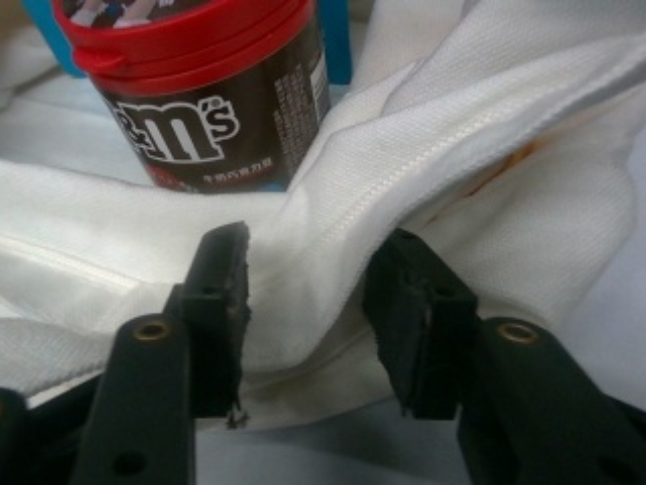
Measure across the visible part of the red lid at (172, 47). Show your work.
True span ≈ 4.6 cm
Edges: (73, 47), (279, 47)
Apparent span = 279 - 73 = 206 px
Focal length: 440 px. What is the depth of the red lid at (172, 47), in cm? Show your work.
Depth = focal length * true span / apparent span = 440 * 4.6 / 206 = 9.8 cm
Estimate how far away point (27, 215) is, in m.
0.12
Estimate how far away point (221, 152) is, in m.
0.11
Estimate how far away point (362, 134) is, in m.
0.09
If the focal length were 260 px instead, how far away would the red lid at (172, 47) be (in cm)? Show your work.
Depth = focal length * true span / apparent span = 260 * 4.6 / 206 = 5.8 cm
